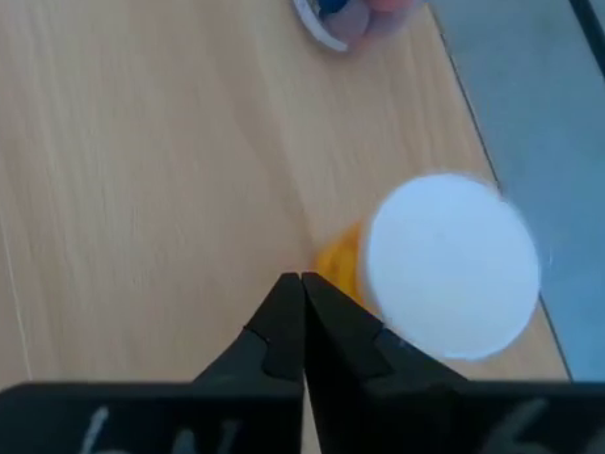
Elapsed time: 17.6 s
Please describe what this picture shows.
The picture shows a close view, looking down past a dark gripper, of a light wooden surface bearing a white-topped orange object and part of a clear container with colourful contents.

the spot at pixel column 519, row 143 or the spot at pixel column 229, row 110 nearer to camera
spot at pixel column 229, row 110

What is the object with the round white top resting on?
A light wooden surface.

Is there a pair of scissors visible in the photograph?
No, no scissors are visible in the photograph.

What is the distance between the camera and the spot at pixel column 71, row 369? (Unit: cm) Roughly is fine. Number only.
13

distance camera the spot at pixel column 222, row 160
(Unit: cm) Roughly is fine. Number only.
16

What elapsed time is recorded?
The recorded elapsed time is 17.6 s.

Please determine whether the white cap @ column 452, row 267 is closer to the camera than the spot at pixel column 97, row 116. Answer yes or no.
Yes

